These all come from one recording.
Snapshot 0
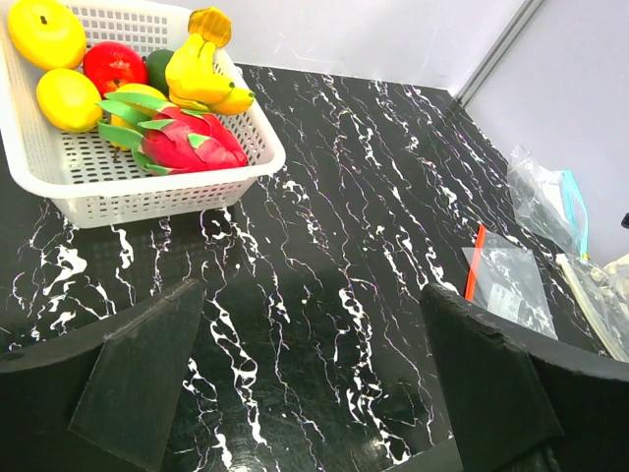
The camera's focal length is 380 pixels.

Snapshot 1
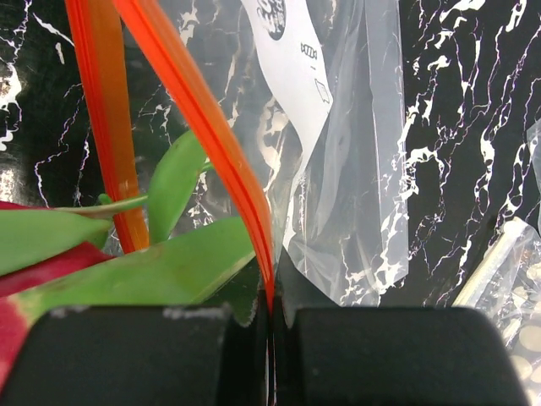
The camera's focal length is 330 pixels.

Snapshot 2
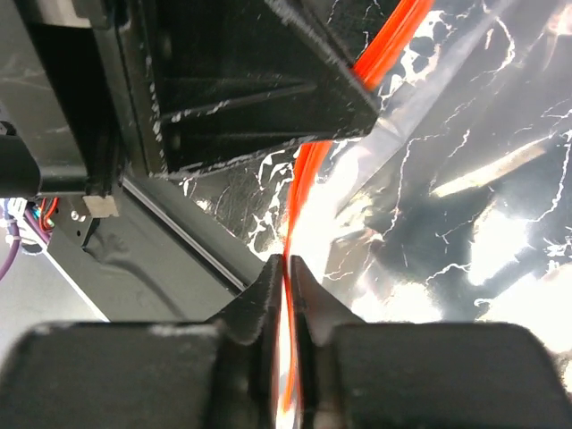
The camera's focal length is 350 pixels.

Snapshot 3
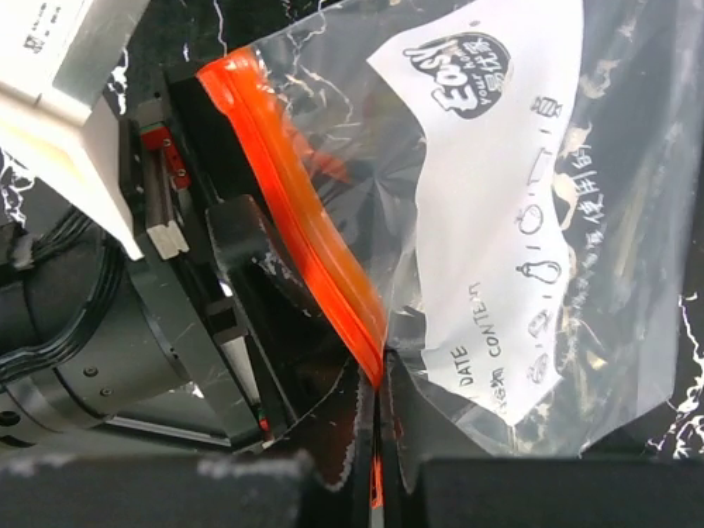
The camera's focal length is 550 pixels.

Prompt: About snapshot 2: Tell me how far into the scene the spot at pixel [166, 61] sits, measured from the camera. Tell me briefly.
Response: It's 8.9 cm away.

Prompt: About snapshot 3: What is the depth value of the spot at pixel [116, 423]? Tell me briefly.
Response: Somewhere near 38.5 cm.

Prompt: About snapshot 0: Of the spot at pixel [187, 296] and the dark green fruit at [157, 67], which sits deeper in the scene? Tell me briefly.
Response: The dark green fruit at [157, 67], I'd say.

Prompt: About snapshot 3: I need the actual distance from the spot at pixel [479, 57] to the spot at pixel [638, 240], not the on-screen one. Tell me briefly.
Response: Close to 13.9 cm.

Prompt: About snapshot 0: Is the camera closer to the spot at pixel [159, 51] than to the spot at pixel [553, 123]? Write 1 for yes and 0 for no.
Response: 1

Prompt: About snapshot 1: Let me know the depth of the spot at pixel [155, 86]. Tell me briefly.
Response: I'd say 21.3 cm.

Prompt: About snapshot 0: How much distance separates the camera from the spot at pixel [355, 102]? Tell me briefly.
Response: Its depth is about 79.4 cm.

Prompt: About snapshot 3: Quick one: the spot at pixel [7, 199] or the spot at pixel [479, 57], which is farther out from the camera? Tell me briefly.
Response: The spot at pixel [7, 199], it's more distant.

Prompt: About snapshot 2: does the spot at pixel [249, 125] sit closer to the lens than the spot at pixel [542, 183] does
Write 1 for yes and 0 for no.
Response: 1

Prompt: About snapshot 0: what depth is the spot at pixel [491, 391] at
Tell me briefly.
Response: 9.0 cm from the camera.

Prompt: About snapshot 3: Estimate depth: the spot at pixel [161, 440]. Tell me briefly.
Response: The camera is 38.1 cm from the spot at pixel [161, 440].

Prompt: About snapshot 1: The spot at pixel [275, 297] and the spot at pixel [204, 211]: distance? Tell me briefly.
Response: My estimate is 16.8 cm.

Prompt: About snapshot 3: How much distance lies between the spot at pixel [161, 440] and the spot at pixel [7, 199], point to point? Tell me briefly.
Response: They're about 18.5 cm apart.

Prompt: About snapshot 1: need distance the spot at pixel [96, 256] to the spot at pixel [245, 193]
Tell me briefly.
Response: Best guess: 5.0 cm.

